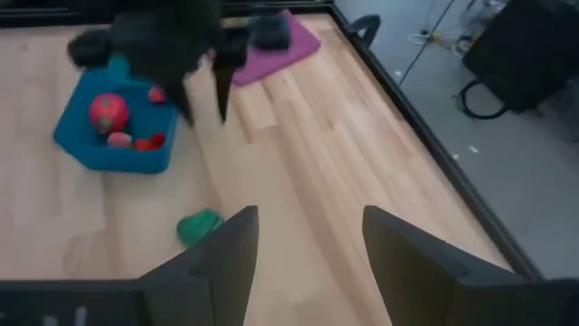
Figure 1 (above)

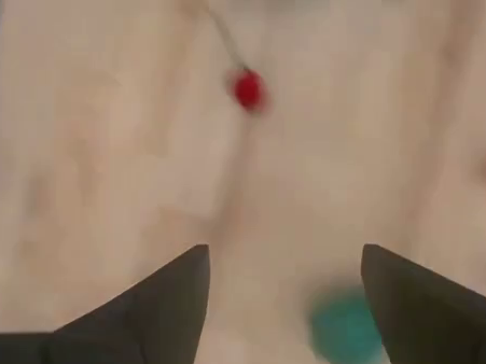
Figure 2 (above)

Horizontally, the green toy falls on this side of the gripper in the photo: right
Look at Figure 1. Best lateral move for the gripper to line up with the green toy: left.
